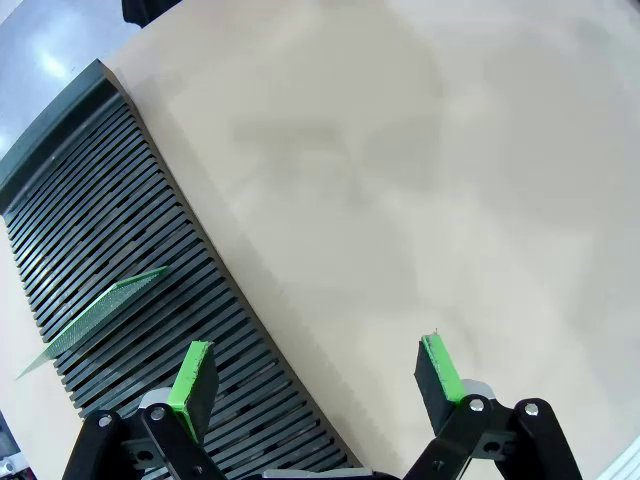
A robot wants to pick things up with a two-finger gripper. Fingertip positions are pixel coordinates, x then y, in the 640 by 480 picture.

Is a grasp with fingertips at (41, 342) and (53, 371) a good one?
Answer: No

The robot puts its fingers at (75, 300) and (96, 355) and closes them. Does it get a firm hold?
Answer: Yes

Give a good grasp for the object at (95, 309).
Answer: [[72, 316], [101, 339]]

